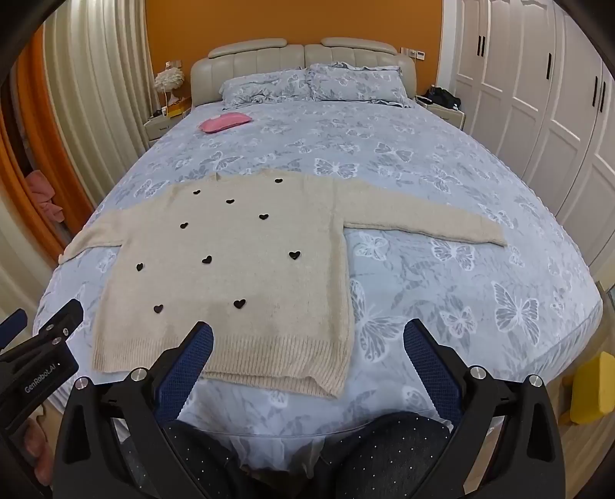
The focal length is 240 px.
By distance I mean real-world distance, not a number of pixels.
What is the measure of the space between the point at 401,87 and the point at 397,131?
2.509 ft

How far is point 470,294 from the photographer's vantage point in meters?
0.357

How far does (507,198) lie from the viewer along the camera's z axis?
57.7 cm

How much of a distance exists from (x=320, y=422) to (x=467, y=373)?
10.13 inches

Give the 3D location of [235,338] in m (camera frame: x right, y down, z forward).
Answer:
(-0.107, 0.118, 0.324)

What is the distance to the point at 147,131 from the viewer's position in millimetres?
1522

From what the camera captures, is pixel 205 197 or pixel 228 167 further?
pixel 228 167

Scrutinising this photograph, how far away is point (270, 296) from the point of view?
0.366 metres

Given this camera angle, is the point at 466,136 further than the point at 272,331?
Yes

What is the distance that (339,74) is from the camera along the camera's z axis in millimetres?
1225

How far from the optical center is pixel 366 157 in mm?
687

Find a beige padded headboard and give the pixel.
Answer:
(304,52)

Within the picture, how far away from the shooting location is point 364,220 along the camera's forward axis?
1.563 ft

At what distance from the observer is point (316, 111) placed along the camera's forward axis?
3.512 ft

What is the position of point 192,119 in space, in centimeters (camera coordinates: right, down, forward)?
(-72.0, -86.1, 116.7)

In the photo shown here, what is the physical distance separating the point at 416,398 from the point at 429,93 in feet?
8.248

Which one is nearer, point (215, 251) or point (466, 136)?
point (215, 251)

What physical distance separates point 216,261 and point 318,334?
231 millimetres
